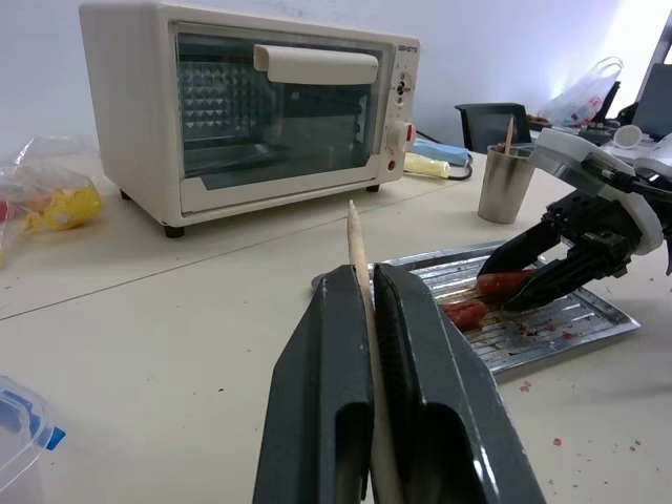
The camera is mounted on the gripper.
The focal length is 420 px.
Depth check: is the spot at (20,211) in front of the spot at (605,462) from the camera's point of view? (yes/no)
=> No
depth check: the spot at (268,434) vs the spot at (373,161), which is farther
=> spot at (373,161)
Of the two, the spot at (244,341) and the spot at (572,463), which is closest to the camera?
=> spot at (572,463)
